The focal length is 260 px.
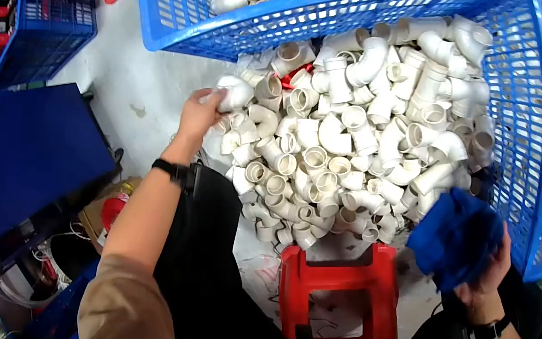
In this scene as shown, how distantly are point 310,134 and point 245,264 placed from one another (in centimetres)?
59.4

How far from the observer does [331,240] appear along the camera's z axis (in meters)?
0.887

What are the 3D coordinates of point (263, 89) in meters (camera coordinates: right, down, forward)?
(-0.021, -0.211, 0.678)

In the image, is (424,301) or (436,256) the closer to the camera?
(436,256)

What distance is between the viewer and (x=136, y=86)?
2.792ft

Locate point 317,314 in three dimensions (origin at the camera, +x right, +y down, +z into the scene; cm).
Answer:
(18.6, 61.9, 98.6)

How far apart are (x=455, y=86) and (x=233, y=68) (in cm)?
62.6

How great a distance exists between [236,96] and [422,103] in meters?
0.412

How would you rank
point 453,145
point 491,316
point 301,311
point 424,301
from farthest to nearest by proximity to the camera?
point 424,301, point 301,311, point 453,145, point 491,316

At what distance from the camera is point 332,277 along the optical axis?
0.737 meters

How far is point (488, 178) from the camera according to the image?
1.965 ft

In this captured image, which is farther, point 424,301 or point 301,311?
point 424,301

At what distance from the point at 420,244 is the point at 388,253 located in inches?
21.95

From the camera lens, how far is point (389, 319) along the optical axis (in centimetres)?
57.7

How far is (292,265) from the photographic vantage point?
86.1cm

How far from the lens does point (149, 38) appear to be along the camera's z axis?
1.175 feet

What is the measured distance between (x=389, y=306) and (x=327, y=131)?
1.711 feet

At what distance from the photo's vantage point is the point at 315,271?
774 millimetres

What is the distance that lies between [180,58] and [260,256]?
0.761 m

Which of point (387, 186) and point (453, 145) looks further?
point (387, 186)

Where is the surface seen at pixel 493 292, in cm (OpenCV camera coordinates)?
(30.9, 18.0, 24.2)

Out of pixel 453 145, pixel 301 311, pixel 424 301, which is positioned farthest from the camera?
pixel 424 301

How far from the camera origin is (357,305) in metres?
0.974
